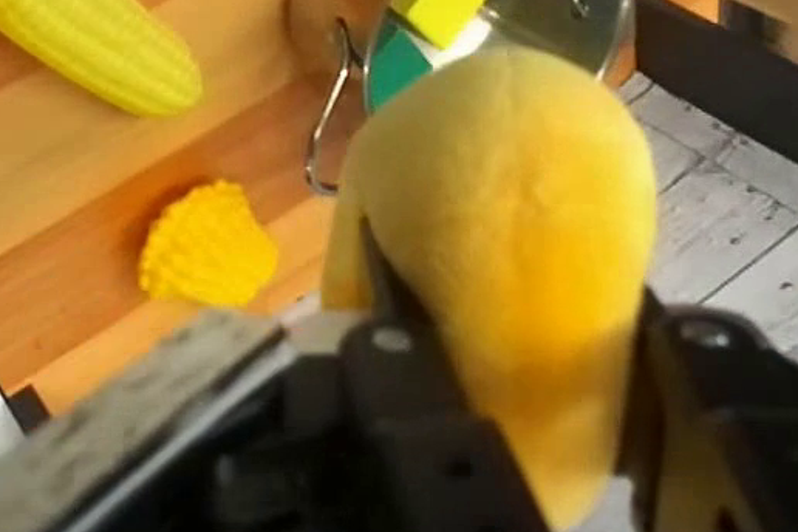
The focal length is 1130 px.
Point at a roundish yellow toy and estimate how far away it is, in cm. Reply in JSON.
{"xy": [509, 198], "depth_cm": 14.7}
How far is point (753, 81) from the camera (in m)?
0.556
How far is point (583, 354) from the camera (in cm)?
14.5
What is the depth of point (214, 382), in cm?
12.1
